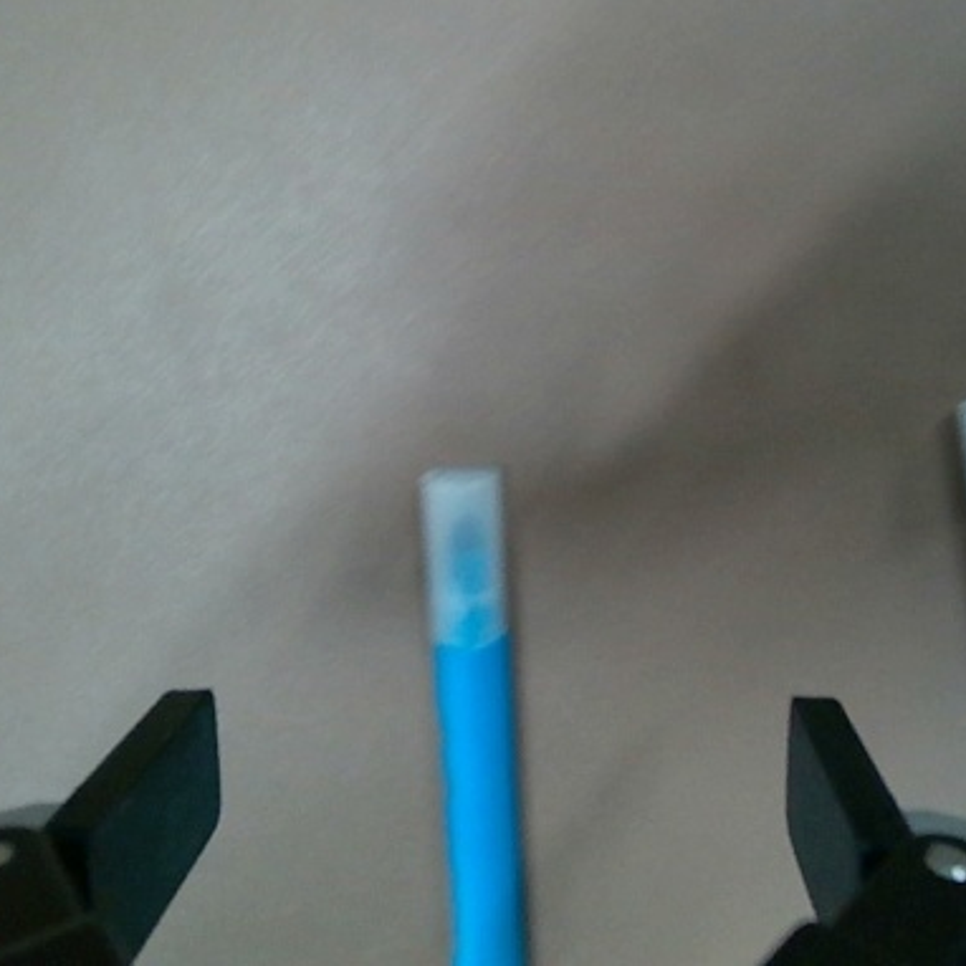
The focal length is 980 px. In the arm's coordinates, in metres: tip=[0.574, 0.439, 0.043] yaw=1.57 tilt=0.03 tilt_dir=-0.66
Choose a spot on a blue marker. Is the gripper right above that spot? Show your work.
Blue marker: pixel (461, 499)
Going straight down, the gripper lands at: (530, 605)
Gap right in the picture ≈ -0.014 m
Gap up in the picture ≈ 0.025 m
Picture right, in the arm's axes = (cos(yaw), sin(yaw)) = (cos(1.57), sin(1.57)) = (0.001, 1.000)
Picture up, in the arm's axes = (-sin(yaw), cos(yaw)) = (-1.000, 0.001)
Move = gap right × picture right + gap up × picture up = -0.014 × (0.001, 1.000) + 0.025 × (-1.000, 0.001) = (-0.025, -0.014) m
Target = tip + move = (0.574, 0.439) + (-0.025, -0.014) = (0.549, 0.425) m
Length of the move = √((-0.025)² + (-0.014)²) = 0.029 m
Lined up (within 0.02 m)? 0.029 ≥ 0.02, so no
